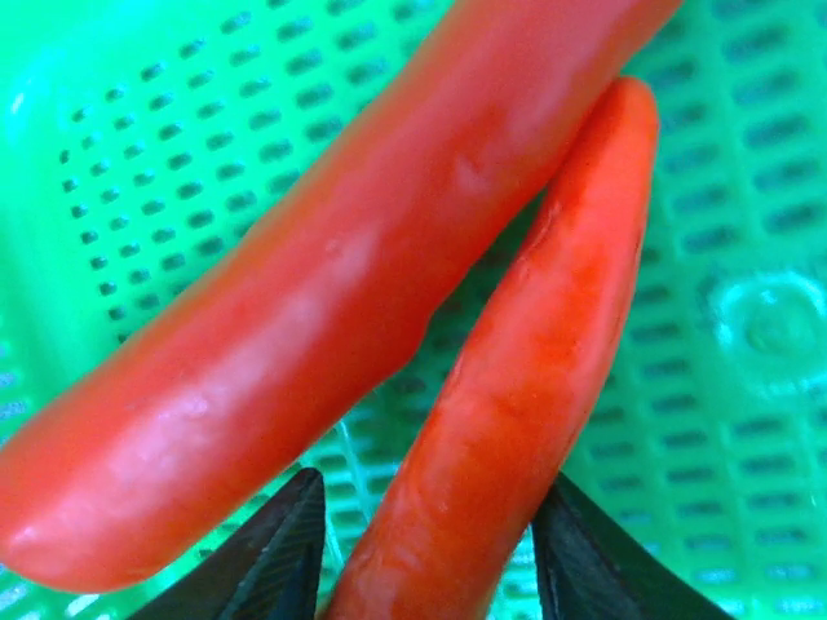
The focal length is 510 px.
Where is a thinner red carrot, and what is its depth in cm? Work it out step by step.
Location: (544, 337)
Endpoints: (466, 343), (591, 409)
Size in pixels = √((591 - 466)² + (409 - 343)²) = 141 px
Real size ≈ 2.2 cm
Depth = focal length × real size / size in pixels = 510 × 2.2 / 141 = 8.0 cm
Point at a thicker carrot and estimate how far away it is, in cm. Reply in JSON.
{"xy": [323, 296], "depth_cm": 7.5}
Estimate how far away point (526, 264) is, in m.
0.076
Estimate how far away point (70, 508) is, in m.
0.082
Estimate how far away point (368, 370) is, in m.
0.082
